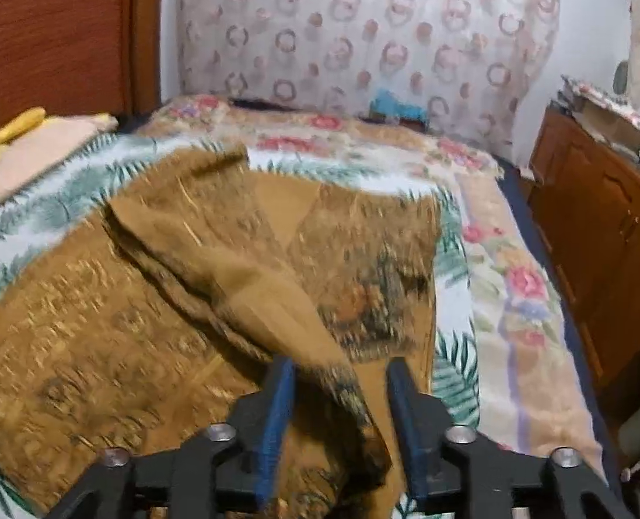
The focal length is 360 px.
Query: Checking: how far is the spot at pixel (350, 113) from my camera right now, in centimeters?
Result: Around 202.8 cm
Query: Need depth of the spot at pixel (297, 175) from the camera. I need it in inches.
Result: Around 15.5 in
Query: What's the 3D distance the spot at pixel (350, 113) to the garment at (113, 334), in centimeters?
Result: Around 208.7 cm
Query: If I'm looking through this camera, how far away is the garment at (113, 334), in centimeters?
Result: Around 17.8 cm
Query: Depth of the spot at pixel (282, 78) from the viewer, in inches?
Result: Around 77.7 in
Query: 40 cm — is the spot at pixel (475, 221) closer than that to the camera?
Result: Nope
